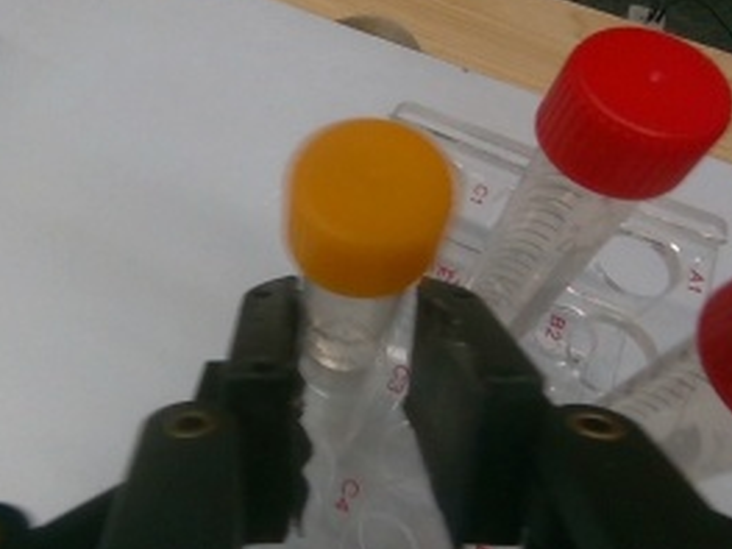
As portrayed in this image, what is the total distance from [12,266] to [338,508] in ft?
0.436

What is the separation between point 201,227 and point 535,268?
14.4cm

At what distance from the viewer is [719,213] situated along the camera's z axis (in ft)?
0.793

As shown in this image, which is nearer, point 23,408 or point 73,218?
point 23,408

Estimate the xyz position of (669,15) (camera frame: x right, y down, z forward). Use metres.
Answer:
(0.604, -0.520, 1.313)

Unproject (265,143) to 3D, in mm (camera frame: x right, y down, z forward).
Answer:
(-39, -50, 232)

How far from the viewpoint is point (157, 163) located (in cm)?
22.1

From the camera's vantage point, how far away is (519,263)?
9.1 cm

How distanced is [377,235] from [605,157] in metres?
0.035

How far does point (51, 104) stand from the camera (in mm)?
229

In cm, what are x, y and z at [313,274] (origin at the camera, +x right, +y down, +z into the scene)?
(-0.6, 0.0, 6.4)

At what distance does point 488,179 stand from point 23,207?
0.560 feet

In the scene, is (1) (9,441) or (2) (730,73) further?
(2) (730,73)

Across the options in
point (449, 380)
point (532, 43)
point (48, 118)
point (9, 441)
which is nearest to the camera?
point (449, 380)

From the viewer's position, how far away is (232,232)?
0.209 meters

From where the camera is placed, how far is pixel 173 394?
177 mm

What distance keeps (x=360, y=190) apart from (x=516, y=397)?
0.032m

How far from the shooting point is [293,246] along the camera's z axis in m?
0.064

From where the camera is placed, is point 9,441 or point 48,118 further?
point 48,118

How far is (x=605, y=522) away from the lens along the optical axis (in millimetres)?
57

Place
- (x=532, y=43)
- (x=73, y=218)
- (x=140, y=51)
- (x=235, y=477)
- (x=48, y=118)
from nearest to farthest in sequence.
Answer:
(x=235, y=477) → (x=73, y=218) → (x=48, y=118) → (x=140, y=51) → (x=532, y=43)

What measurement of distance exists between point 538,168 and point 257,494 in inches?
2.35

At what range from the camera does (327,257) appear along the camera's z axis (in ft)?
0.198
